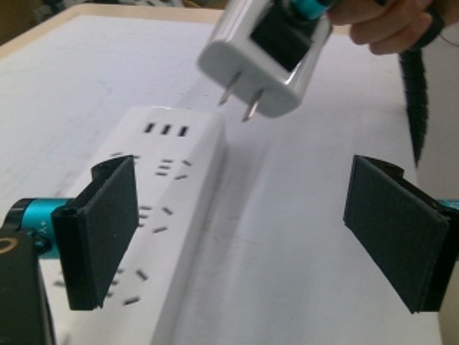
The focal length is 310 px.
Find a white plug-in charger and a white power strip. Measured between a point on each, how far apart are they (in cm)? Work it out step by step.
White plug-in charger: pixel (258, 56), depth: about 12.6 cm
White power strip: pixel (172, 138), depth: about 23.8 cm
Offset across the image: about 5.4 cm
Depth offset = 23.8 - 12.6 = 11.2 cm
Straight-line distance = sqrt(offset across the image^2 + depth offset^2) = sqrt(5.4^2 + 11.2^2) = 12.4 cm
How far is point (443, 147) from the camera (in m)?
1.094
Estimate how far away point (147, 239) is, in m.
0.176
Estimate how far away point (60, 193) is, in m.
0.244
